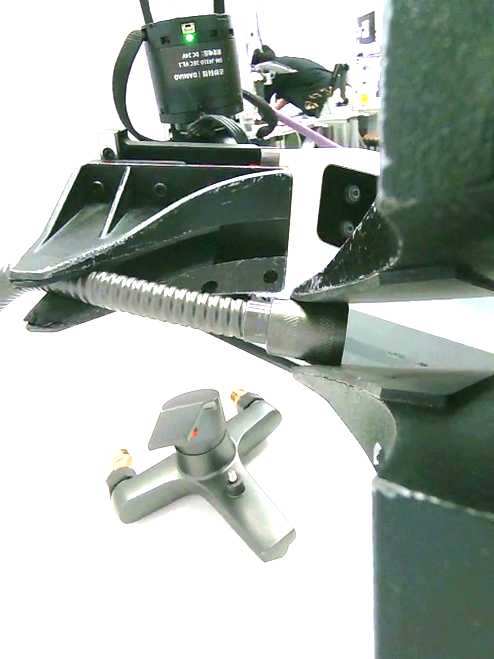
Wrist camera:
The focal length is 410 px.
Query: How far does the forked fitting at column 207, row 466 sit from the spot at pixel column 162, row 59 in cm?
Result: 29.2 centimetres
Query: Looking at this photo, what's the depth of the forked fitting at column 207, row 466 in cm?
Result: 33.7 centimetres
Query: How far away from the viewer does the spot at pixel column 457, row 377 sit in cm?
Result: 10.0 centimetres
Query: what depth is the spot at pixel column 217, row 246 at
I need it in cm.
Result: 19.5 centimetres
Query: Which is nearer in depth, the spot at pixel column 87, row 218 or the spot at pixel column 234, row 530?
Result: the spot at pixel column 87, row 218
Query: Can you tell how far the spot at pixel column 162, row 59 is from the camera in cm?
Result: 23.0 centimetres
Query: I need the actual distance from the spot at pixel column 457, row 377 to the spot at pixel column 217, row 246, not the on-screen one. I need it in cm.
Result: 12.7 centimetres
